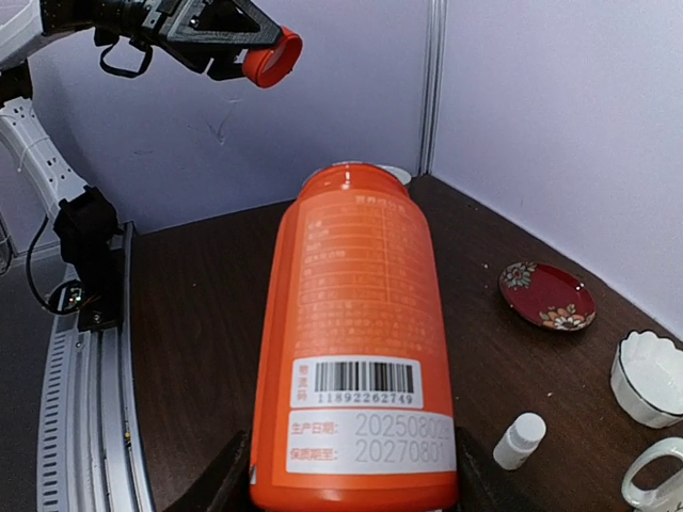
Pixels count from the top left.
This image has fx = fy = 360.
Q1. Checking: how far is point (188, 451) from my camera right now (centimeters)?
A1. 28.5 cm.

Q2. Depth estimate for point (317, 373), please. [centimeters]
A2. 7.2 cm.

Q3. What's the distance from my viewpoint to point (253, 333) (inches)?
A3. 16.7 in.

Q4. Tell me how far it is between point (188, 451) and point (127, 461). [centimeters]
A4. 6.7 cm.

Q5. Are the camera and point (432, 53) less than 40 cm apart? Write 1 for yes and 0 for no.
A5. 0

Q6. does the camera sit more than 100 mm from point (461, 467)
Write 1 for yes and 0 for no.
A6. 0

